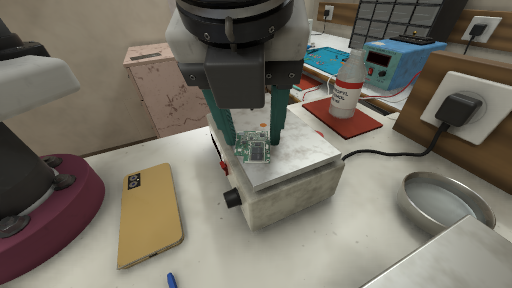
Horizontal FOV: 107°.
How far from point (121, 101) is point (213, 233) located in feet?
4.943

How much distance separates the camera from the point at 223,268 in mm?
209

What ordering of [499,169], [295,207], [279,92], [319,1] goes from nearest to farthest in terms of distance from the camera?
[279,92] → [295,207] → [499,169] → [319,1]

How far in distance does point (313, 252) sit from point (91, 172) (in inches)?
12.69

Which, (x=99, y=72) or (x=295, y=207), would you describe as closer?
(x=295, y=207)

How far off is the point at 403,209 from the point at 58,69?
44.7 cm

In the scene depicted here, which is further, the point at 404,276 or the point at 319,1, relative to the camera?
the point at 319,1

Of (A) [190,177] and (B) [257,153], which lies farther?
(A) [190,177]

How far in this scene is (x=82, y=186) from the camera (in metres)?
0.248

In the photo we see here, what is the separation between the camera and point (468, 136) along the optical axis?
0.283m

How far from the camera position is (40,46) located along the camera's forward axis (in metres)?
0.239

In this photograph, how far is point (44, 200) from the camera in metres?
0.231

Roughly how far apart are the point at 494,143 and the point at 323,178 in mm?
261

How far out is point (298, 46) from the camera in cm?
10.7

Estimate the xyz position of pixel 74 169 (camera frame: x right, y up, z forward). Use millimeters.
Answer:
(-260, -36, 272)

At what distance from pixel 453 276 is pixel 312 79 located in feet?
3.024

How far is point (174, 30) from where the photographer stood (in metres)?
0.105

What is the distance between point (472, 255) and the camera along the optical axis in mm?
104

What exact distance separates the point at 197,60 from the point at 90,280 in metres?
0.260

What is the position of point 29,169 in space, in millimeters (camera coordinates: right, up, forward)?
(-263, -30, 220)

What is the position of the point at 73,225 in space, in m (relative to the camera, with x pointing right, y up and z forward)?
(-0.226, -0.101, 0.236)

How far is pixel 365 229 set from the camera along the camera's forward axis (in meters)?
0.237

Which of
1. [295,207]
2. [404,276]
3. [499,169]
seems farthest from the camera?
[499,169]
